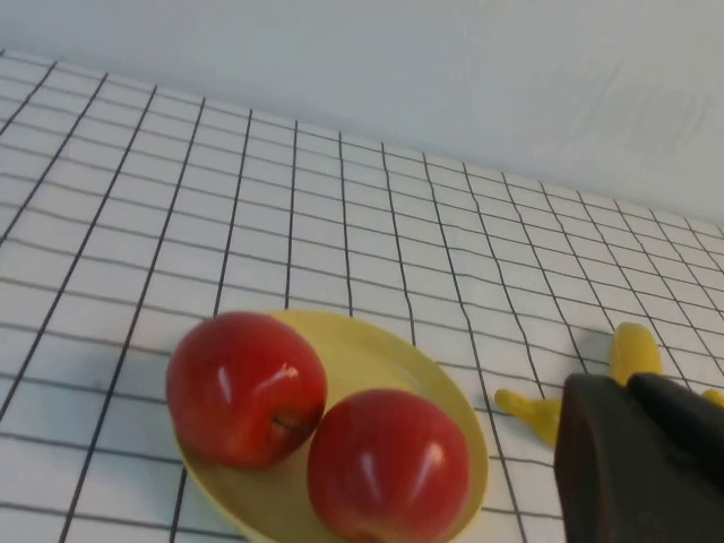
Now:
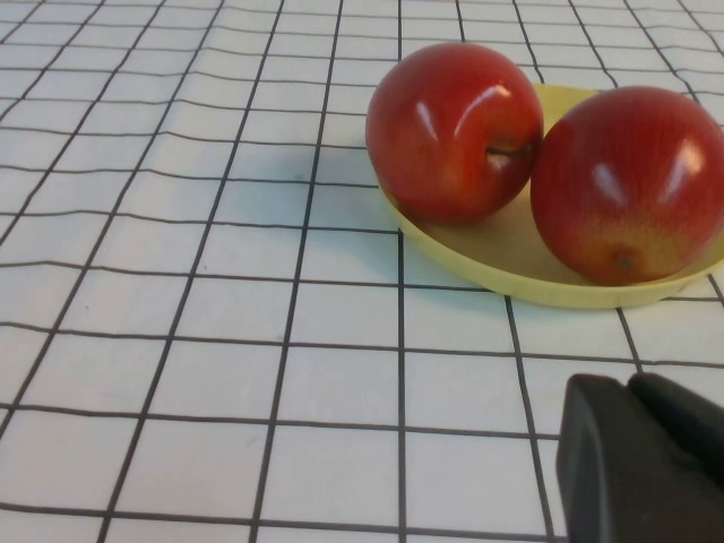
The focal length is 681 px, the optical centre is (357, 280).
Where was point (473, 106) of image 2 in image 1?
[264, 385]
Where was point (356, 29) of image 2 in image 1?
[192, 207]
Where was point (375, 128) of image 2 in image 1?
[175, 377]
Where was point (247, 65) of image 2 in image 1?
[72, 234]
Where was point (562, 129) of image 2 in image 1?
[340, 411]
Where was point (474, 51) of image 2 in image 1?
[275, 332]
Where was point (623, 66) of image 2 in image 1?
[422, 290]
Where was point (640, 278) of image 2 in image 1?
out of view
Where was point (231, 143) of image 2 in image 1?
[35, 332]
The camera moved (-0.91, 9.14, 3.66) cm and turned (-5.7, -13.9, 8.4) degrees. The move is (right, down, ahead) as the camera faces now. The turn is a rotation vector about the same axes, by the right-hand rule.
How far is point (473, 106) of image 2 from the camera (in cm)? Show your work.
Match in image 1: (264, 385)
Lens distortion: small
Without the rotation = (264, 385) rotated by (5.7, 13.9, -8.4) degrees = (441, 316)
Parallax in y = 316 - 106 = 210 px
Pixels from centre = 316 - 280 = 36 px
Depth = (focal length · move down - pixels from centre · move ahead) / parallax = (681 · 9.14 - 36 · 3.66) / 210 = (6224.34 - 131.76) / 210 = 6092.58 / 210 = 29.0 cm
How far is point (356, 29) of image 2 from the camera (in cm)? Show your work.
Match in image 1: (192, 207)
Lens distortion: small
Without the rotation = (192, 207) rotated by (5.7, 13.9, -8.4) degrees = (345, 153)
Parallax in y = 153 - 29 = 124 px
Pixels from centre = 153 - 280 = -127 px
Depth = (focal length · move down - pixels from centre · move ahead) / parallax = (681 · 9.14 - (-127) · 3.66) / 124 = (6224.34 - (-464.82)) / 124 = 6689.16 / 124 = 53.9 cm
